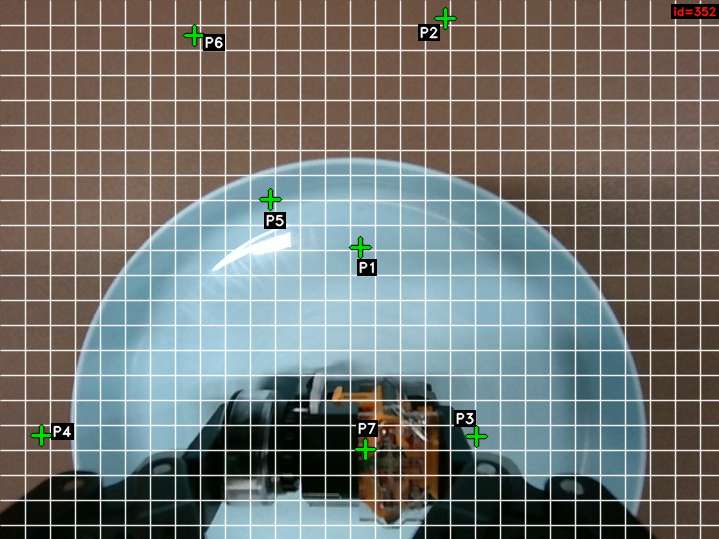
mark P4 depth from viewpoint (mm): 166
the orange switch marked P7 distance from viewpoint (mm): 127
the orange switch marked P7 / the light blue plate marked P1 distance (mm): 63
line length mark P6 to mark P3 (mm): 169
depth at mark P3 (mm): 151
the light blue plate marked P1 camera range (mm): 145
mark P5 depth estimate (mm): 140
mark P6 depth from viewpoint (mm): 148
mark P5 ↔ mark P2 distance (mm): 84
